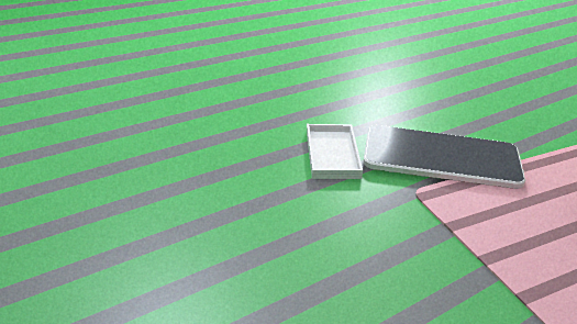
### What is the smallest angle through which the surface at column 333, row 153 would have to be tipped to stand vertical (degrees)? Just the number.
90

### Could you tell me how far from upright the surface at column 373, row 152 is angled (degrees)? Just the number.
90

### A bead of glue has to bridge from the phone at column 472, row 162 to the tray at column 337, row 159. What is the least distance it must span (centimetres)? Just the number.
0.4

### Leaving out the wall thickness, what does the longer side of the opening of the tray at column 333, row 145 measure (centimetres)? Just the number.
8.0

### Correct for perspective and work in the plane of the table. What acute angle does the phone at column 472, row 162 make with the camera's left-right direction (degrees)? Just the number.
11

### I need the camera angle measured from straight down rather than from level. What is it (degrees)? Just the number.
56

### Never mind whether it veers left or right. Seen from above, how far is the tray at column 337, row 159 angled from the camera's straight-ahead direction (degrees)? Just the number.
4

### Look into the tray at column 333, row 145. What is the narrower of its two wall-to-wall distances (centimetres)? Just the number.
4.3

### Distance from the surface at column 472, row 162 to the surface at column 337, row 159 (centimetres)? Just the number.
13.2

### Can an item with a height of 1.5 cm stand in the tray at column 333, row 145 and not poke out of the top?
No.

